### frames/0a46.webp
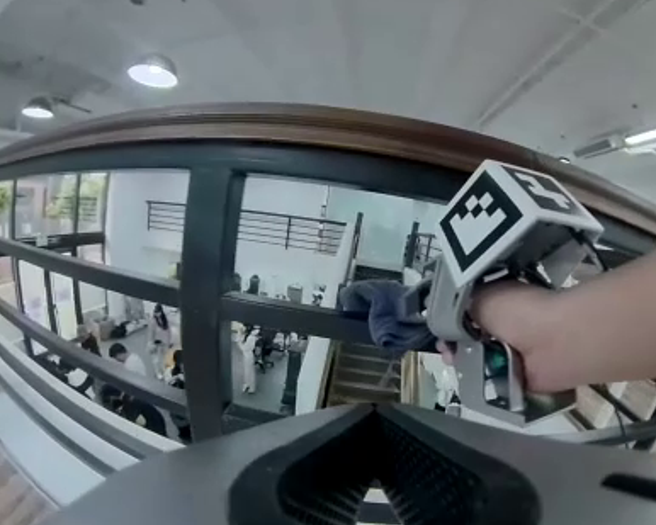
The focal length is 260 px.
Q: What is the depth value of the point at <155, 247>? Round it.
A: 727 cm
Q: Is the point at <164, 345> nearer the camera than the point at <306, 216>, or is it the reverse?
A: the point at <164, 345>
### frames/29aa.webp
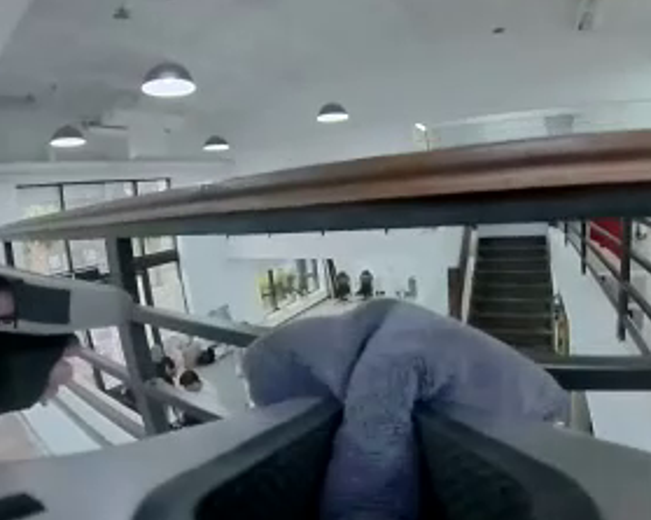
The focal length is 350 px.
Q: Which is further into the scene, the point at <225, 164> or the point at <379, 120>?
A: the point at <225, 164>
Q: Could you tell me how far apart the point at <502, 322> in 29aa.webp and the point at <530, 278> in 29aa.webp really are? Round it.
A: 90 cm
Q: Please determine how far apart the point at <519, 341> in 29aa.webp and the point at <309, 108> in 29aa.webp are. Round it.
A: 601 cm
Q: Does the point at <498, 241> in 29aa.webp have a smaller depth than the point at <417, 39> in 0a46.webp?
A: no
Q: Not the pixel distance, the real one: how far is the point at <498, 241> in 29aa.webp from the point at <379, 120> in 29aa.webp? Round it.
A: 330 cm
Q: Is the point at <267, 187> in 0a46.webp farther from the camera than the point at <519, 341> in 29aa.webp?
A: yes
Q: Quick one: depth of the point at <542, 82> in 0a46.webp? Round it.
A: 244 cm
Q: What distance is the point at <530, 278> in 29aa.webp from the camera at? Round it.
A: 486 cm
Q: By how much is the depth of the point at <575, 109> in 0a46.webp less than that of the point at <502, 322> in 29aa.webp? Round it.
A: 207 cm
